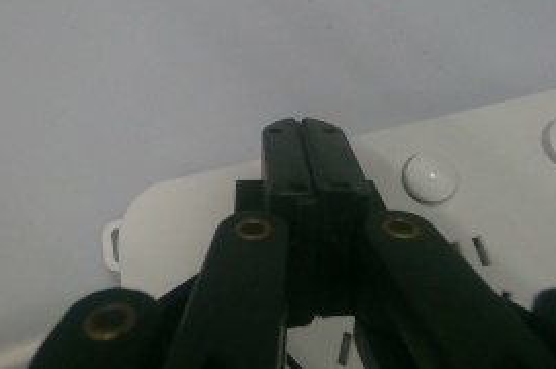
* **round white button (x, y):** column 433, row 179
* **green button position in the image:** Not found.
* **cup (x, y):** Not in frame.
